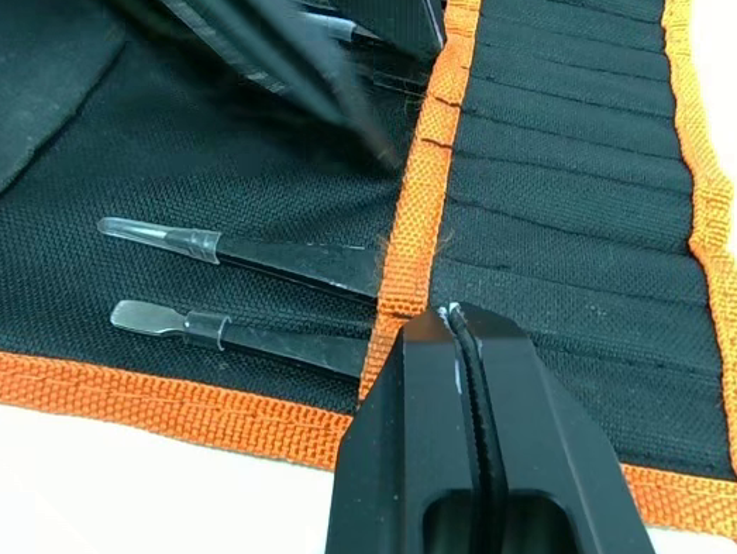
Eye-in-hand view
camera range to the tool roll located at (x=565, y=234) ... 11.1 cm
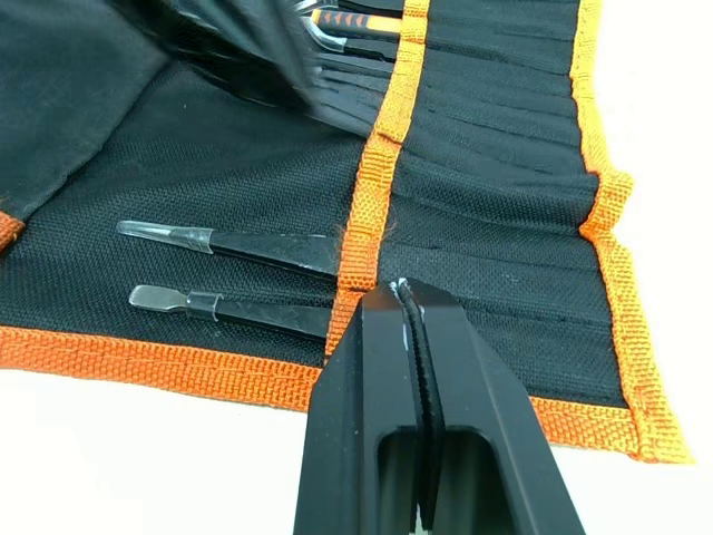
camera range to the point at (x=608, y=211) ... 11.6 cm
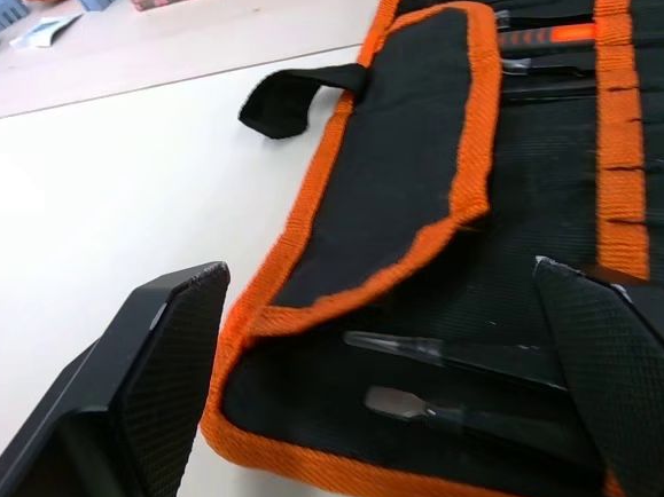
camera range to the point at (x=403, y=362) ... 10.2 cm
